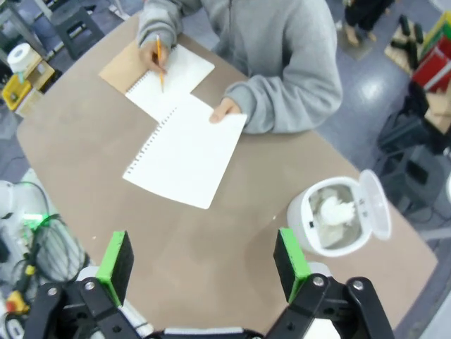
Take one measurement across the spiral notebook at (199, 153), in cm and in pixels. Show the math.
Physical size: about 13.4 cm
Endpoints: (152, 133), (227, 165)
Size in pixels = sqrt((227 - 152)^2 + (165 - 133)^2) = 82 px
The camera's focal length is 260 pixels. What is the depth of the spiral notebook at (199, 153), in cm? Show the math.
Depth = focal length * physical size / size in pixels = 260 * 13.4 / 82 = 42.5 cm
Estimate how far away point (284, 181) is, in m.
0.559
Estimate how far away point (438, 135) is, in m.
1.005
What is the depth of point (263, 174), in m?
0.564
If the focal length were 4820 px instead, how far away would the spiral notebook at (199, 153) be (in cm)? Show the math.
Depth = focal length * physical size / size in pixels = 4820 * 13.4 / 82 = 787.7 cm
